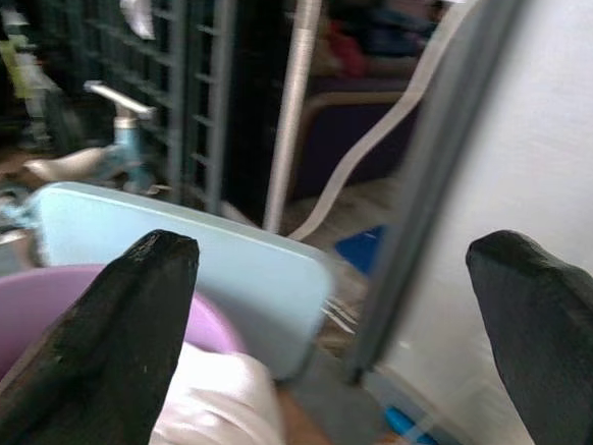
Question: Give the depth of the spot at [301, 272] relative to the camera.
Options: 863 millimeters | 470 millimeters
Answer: 470 millimeters

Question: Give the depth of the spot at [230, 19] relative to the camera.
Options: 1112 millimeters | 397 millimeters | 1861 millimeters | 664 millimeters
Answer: 1112 millimeters

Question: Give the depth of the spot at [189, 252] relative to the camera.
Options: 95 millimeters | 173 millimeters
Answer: 95 millimeters

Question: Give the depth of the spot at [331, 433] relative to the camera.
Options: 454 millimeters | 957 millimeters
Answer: 957 millimeters

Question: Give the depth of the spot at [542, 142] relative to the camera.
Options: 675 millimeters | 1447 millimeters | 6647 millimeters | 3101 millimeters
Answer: 675 millimeters

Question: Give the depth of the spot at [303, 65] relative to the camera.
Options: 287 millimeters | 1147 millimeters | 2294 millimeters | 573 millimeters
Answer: 1147 millimeters

